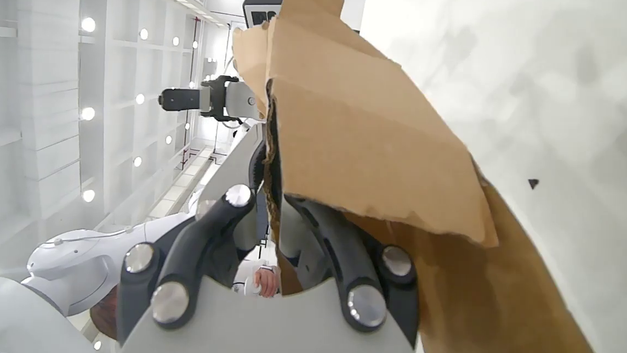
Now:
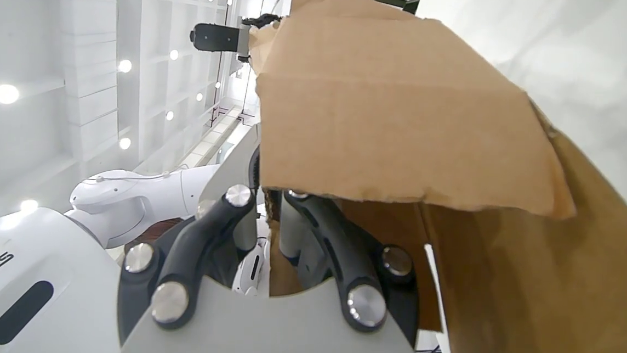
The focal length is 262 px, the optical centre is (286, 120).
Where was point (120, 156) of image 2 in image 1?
[84, 209]
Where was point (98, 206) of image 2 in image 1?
[58, 271]
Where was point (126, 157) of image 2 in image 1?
[91, 210]
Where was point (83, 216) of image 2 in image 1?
[41, 283]
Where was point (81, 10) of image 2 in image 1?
[41, 60]
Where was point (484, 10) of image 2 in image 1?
[405, 57]
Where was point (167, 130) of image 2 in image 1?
[136, 177]
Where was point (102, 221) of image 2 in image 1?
[62, 287]
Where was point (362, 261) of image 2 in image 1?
on the gripper
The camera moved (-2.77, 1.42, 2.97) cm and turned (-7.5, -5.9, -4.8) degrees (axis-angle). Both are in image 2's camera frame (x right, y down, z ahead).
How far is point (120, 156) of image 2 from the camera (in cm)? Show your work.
In image 1: (84, 209)
Lens distortion: too large to triangulate
Depth by eye ≈ 475.2 cm
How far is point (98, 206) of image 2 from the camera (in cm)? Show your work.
In image 1: (58, 271)
Lens distortion: too large to triangulate
Depth by eye ≈ 43.5 cm
